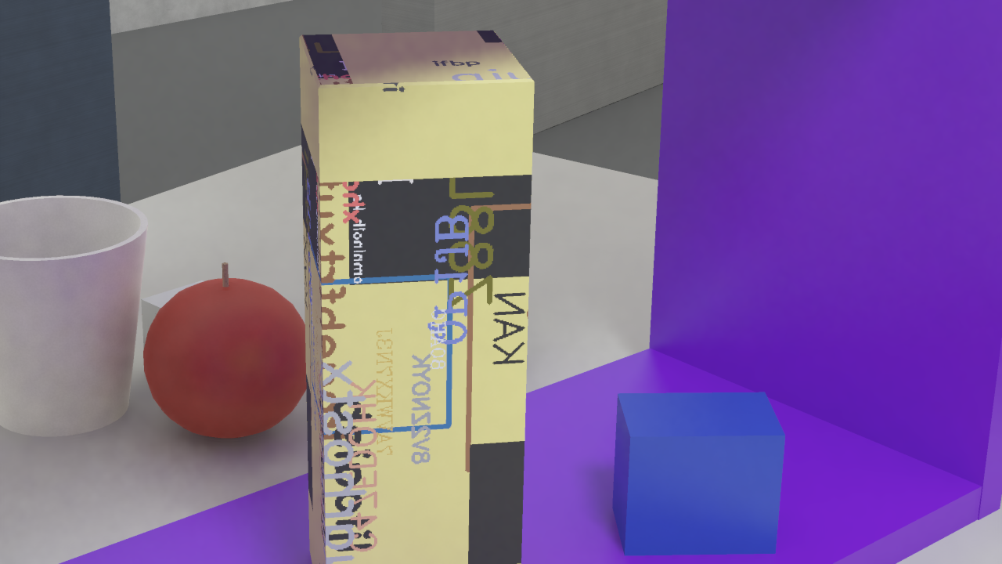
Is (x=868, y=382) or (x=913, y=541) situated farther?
(x=868, y=382)

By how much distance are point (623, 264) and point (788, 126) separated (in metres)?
0.250

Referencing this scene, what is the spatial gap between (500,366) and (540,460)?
0.164 meters

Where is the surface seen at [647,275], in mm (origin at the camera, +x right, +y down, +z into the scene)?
(78, -4, 985)

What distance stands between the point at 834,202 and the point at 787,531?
14.3cm

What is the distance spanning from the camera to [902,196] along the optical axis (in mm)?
726

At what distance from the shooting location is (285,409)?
77.6 cm

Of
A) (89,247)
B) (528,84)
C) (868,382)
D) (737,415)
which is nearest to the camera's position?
(528,84)

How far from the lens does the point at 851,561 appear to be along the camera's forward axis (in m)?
0.679

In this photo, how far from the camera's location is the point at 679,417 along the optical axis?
672mm

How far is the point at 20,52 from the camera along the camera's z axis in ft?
8.898

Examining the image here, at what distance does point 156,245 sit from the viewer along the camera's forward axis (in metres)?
1.013

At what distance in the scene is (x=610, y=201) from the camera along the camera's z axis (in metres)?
1.099

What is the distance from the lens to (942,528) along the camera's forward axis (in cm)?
71.8

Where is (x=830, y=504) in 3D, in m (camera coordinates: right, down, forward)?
(0.128, 0.086, 0.713)

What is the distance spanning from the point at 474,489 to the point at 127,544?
0.150m

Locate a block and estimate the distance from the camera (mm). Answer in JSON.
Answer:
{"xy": [697, 473], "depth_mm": 662}

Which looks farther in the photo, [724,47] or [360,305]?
[724,47]
